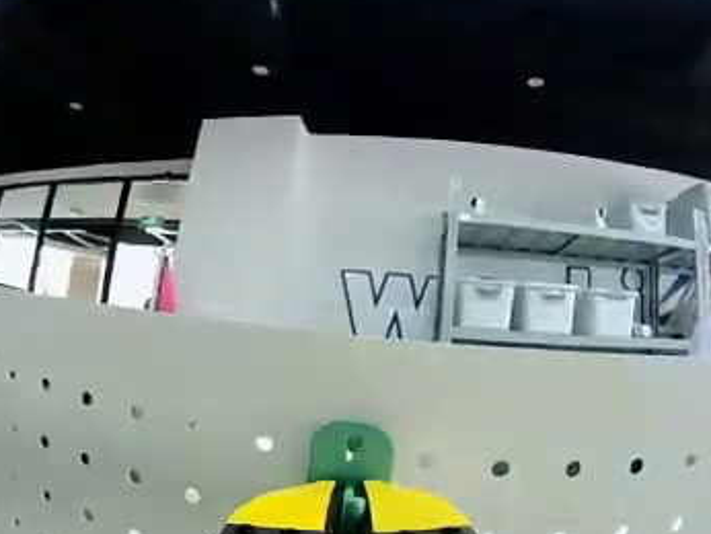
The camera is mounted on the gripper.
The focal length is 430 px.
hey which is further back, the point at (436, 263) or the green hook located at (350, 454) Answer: The point at (436, 263)
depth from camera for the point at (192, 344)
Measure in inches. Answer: 5.5 in
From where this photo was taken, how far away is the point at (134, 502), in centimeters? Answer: 13.1 cm
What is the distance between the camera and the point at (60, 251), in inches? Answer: 140.1 in
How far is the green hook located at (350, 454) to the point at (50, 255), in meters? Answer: 4.589 m
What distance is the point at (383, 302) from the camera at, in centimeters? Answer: 265.3 cm
